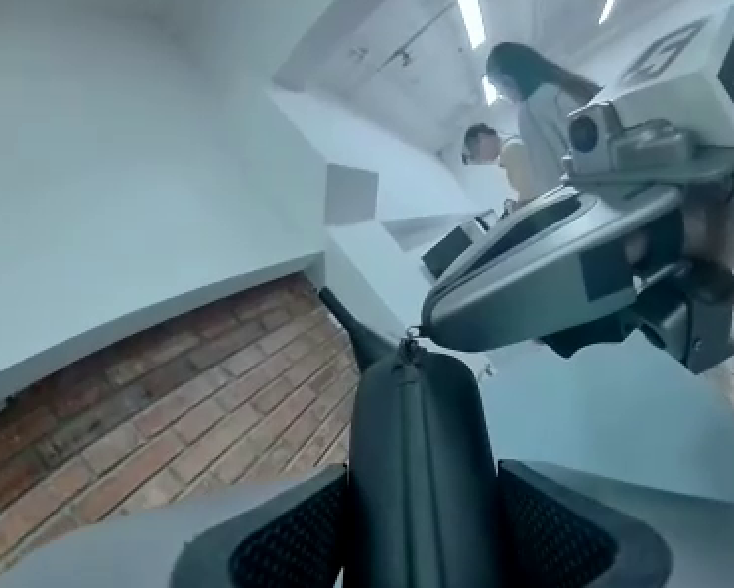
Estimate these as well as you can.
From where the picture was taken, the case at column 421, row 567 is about 2 in away.
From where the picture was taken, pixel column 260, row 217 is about 37 in away.
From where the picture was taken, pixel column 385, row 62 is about 86 in away.
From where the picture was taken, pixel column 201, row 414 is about 24 in away.
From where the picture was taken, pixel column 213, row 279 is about 27 in away.
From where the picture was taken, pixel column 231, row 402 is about 26 in away.
